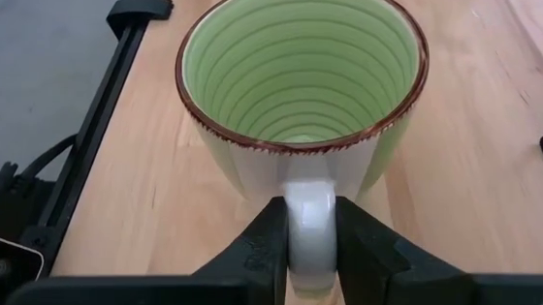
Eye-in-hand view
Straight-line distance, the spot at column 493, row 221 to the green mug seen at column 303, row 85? Roughly 13.5 centimeters.
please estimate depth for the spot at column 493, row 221 It's roughly 17.4 centimeters from the lens.
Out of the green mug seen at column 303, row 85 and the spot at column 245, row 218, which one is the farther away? The spot at column 245, row 218 lies farther out.
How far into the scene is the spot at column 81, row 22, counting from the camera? Approximately 166.6 centimeters.
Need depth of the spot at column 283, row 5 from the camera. It's about 13.4 centimeters away.
